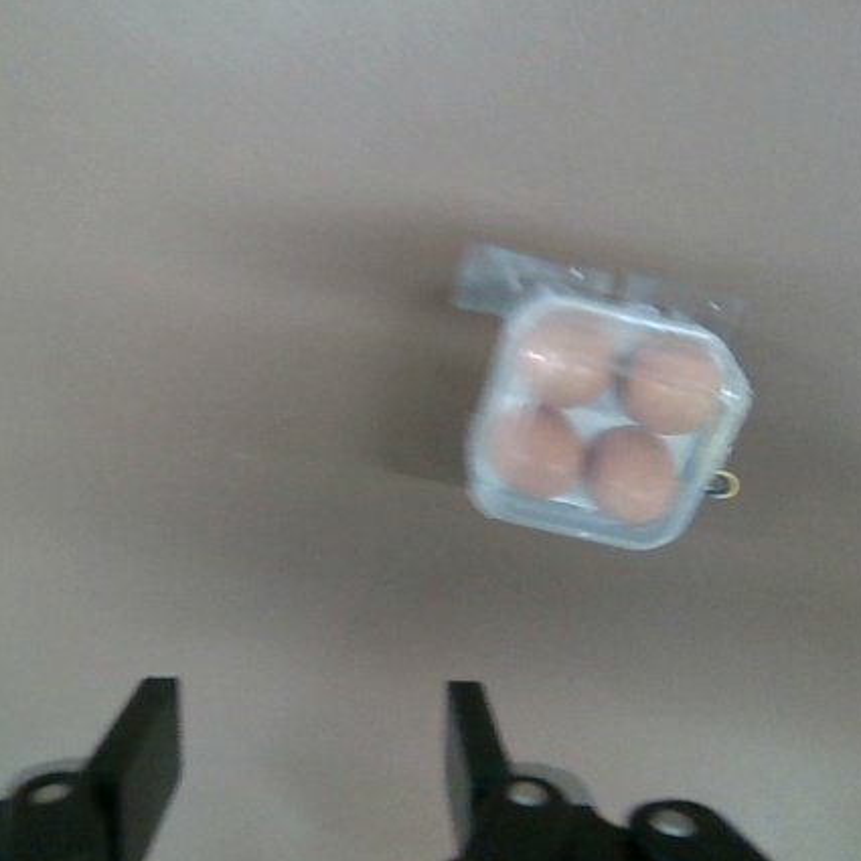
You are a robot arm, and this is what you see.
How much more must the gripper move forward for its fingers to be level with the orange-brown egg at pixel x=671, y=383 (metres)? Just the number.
0.171
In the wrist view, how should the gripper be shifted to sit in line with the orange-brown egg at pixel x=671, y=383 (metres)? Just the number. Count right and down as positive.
0.141, -0.064
